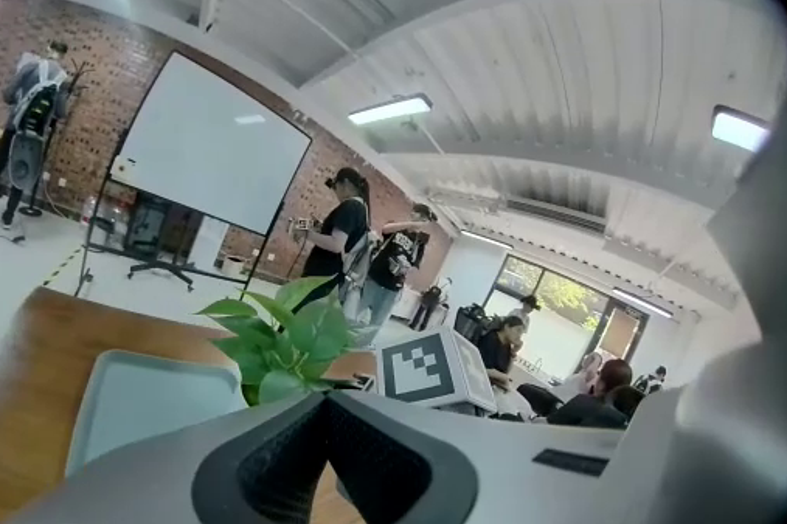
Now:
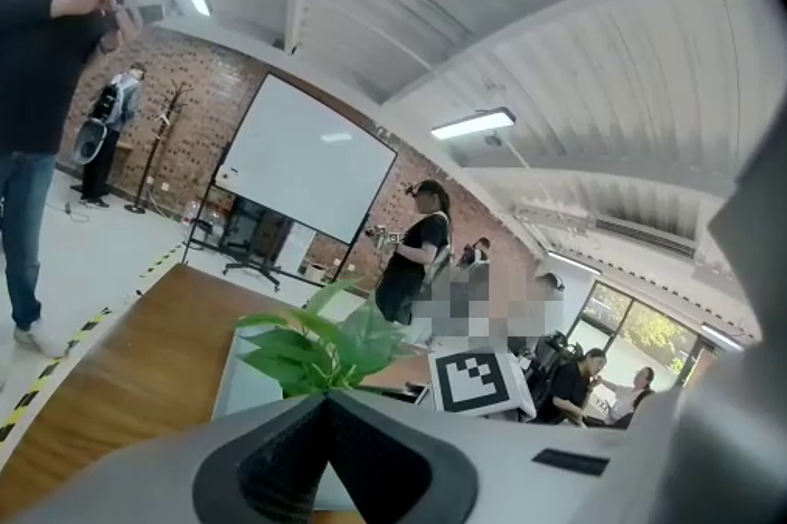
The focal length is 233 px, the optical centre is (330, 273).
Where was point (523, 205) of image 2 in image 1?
[437, 188]
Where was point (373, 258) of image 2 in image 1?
[293, 245]
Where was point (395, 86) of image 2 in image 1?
[313, 68]
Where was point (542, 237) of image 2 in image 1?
[455, 218]
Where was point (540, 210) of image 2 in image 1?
[454, 192]
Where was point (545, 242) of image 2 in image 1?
[458, 222]
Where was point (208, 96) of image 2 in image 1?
[111, 77]
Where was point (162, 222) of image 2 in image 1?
[60, 223]
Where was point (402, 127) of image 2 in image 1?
[319, 112]
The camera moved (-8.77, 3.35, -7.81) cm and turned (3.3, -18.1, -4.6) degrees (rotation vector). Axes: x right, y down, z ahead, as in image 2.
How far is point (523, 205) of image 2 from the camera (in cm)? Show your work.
In image 1: (437, 188)
Lens distortion: too large to triangulate
Estimated depth ~ 389.5 cm
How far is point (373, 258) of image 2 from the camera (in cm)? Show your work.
In image 1: (293, 245)
Lens distortion: small
Corrected for the turn = (293, 245) rotated by (-3.3, 18.1, 4.6) degrees = (369, 259)
Shift in x = 369 - 373 = -4 px, too small to triangulate
Estimated depth ~ 388.7 cm
